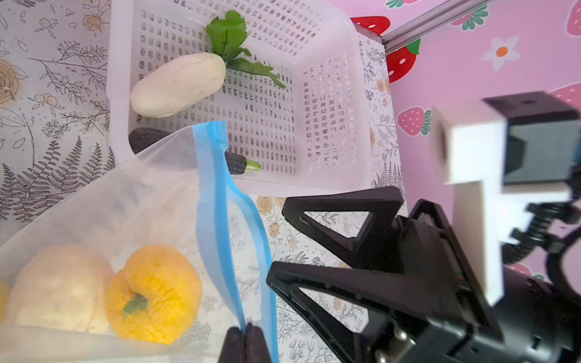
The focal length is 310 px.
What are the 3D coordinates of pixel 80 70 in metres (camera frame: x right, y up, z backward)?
(-0.226, 0.111, -0.295)

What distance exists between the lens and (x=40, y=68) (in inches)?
10.58

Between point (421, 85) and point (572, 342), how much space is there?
69.3 centimetres

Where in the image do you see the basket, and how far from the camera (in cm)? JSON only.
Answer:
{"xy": [115, 70], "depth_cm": 22.5}

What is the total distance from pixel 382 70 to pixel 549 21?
28.7cm

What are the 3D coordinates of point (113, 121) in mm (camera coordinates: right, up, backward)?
(-138, 43, -219)

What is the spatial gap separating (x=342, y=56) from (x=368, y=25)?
1.145ft

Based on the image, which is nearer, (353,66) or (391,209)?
(391,209)

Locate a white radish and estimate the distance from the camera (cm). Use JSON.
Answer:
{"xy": [181, 83], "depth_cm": 32.3}

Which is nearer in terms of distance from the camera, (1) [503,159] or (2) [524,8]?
(1) [503,159]

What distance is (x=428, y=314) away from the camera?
0.15 m

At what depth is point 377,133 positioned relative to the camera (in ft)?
2.31

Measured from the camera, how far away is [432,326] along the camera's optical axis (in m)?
0.15

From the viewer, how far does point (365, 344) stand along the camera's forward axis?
0.581 feet

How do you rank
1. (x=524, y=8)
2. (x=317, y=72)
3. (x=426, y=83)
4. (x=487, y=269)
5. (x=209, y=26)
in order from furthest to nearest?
(x=426, y=83), (x=524, y=8), (x=317, y=72), (x=209, y=26), (x=487, y=269)

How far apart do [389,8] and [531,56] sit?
0.28 m

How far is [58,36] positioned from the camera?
283 millimetres

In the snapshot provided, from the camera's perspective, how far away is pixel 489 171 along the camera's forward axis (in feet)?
0.49

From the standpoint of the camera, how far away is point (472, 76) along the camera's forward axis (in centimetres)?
71.8
